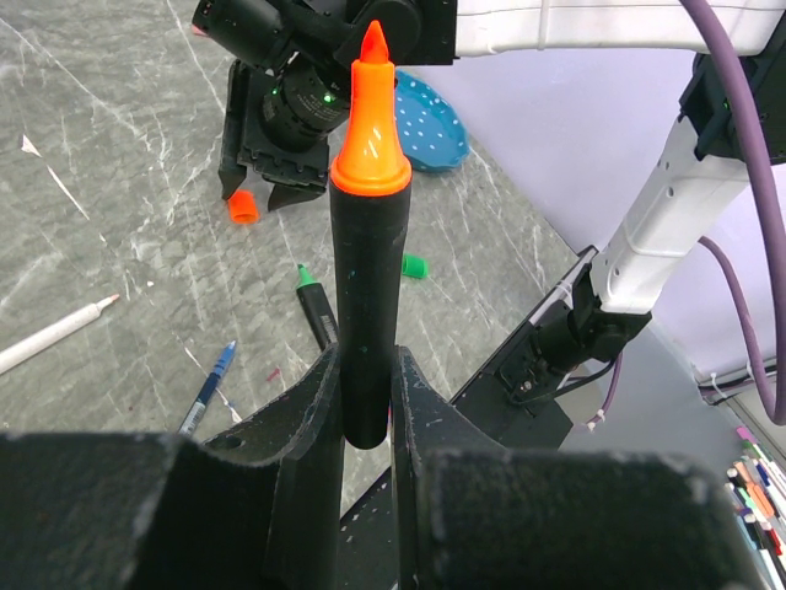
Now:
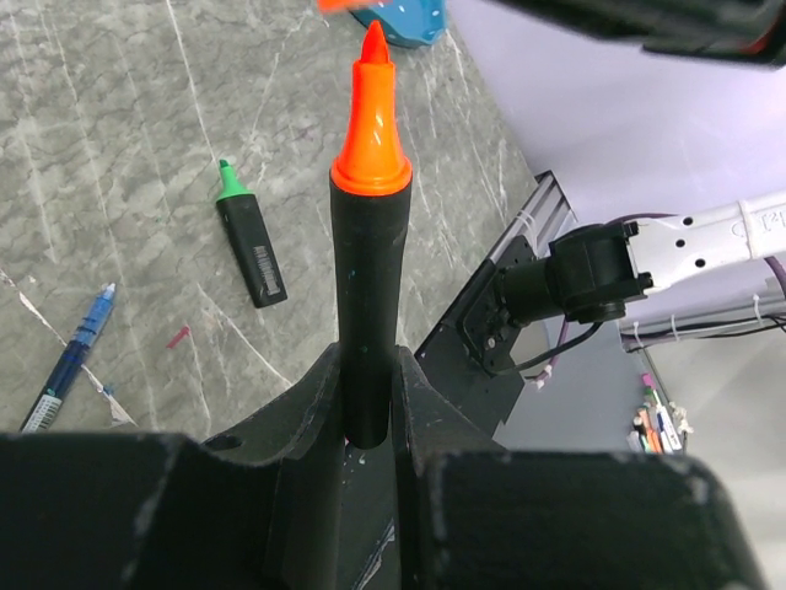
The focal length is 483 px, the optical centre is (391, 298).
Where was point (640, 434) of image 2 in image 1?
[736, 486]
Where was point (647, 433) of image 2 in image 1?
[748, 486]
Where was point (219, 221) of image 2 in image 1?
[298, 303]
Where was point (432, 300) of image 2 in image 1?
[471, 354]
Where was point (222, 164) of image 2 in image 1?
[300, 266]
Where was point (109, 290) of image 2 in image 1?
[232, 345]
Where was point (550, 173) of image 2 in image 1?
[592, 247]
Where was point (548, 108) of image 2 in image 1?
[576, 194]
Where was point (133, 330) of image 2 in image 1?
[245, 369]
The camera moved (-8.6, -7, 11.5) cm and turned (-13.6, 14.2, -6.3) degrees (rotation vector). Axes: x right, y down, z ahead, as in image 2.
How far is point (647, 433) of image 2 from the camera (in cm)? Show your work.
In image 1: (748, 486)
Lens distortion: small
Without the rotation = (748, 486) rotated by (13.6, -14.2, 6.3) degrees = (562, 373)
Disparity in x = 562 - 647 = -85 px
Pixels from centre = 562 - 391 = 171 px
Depth = (focal length * move right - pixels from centre * move ahead) / disparity = (483 * (-8.6) - 171 * 11.5) / (-85) = (-4153.8 - 1966.5) / (-85) = -6120.3 / (-85) = 72.0 cm
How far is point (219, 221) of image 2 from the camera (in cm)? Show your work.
In image 1: (298, 303)
Lens distortion: small
Without the rotation = (298, 303) rotated by (13.6, -14.2, 6.3) degrees = (166, 163)
Disparity in y = 163 - 221 = -58 px
Pixels from centre = 163 - 298 = -135 px
Depth = (focal length * move down - pixels from centre * move ahead) / disparity = (483 * (-7) - (-135) * 11.5) / (-58) = (-3381 - (-1552.5)) / (-58) = -1828.5 / (-58) = 31.5 cm
